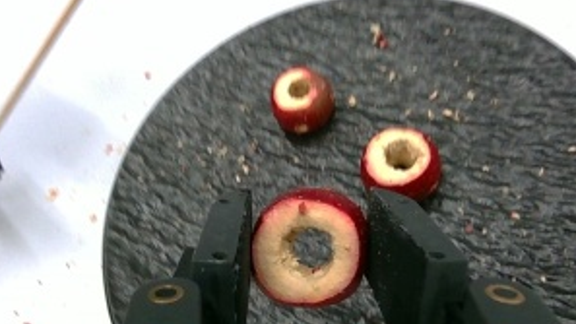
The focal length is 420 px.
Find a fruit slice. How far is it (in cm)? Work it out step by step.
Location: (311, 226)
Edge pixels: (309, 189), (309, 305)
Size in the image = 305 - 189 = 116 px
Actual size ~ 2.7 cm
Distance = focal length * actual size / size in the image = 420 * 2.7 / 116 = 9.8 cm
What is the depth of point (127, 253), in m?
0.186
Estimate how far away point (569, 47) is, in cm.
18.8
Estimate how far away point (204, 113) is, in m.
0.214
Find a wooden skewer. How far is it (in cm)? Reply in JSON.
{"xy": [10, 103], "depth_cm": 29.6}
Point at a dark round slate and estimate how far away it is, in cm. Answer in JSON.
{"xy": [542, 206], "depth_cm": 14.9}
